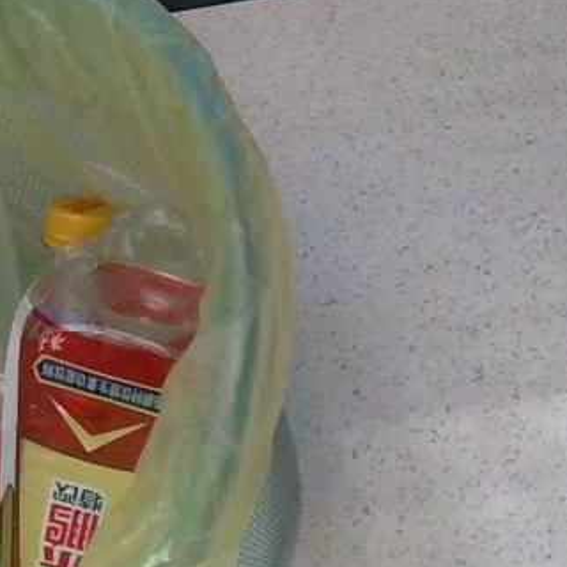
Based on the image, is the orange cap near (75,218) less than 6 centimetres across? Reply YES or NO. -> YES
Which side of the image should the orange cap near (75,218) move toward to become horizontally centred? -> right
